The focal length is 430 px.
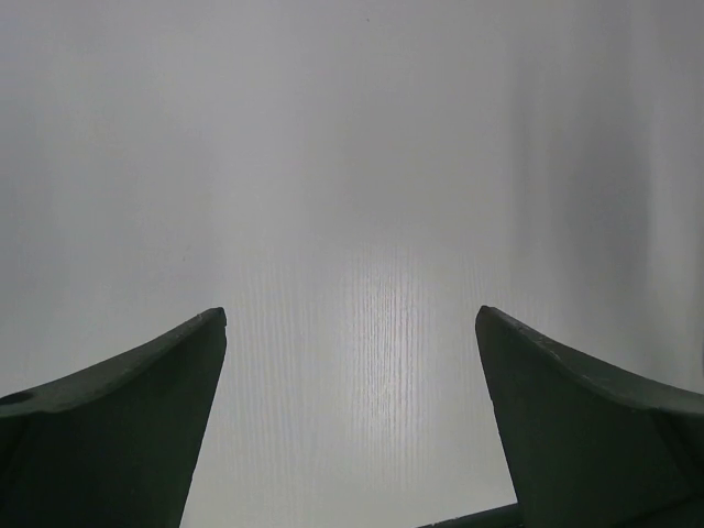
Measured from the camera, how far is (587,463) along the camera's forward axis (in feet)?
0.258

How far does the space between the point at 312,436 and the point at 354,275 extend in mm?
123

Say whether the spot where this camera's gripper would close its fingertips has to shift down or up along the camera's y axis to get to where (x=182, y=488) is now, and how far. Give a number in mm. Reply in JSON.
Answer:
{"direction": "down", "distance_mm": 42}

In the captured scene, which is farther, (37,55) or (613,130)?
(613,130)

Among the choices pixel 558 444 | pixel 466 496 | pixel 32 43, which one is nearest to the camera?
pixel 558 444

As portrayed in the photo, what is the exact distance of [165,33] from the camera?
0.282 m

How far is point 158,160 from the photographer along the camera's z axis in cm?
28.2

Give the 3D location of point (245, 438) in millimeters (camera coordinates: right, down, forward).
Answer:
(-72, 123, 301)

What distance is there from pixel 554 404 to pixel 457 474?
301 mm

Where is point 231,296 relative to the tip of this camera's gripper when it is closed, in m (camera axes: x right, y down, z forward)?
(-0.079, 0.004, 0.148)

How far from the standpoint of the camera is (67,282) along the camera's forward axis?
0.269 m

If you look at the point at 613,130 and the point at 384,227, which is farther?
the point at 613,130

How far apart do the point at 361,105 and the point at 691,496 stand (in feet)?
1.009

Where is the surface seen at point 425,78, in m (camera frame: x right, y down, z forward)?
(0.061, -0.148, 0.337)

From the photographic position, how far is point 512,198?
36.1 cm

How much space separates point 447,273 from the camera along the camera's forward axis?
34.4cm

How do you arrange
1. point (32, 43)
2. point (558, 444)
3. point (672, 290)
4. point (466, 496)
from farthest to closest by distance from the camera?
point (672, 290) > point (466, 496) > point (32, 43) > point (558, 444)

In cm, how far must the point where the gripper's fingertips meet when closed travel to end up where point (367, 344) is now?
18.3

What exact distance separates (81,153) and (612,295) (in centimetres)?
44.8

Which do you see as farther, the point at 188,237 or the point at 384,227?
the point at 384,227

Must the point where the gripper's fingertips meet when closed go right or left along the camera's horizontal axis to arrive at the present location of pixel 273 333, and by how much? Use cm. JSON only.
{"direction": "left", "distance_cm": 5.2}

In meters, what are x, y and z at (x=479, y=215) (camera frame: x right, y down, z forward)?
(0.108, -0.041, 0.352)

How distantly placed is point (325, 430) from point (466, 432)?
4.84 inches

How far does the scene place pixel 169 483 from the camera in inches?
4.12

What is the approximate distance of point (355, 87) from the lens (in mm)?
321

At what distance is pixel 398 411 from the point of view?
33.5cm

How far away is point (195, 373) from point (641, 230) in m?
0.440
